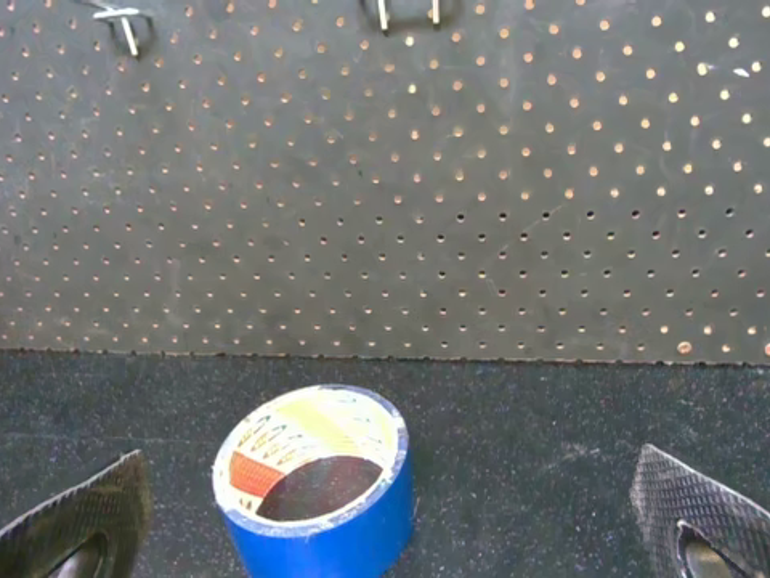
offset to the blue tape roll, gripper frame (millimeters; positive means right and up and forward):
[-19, -119, 68]
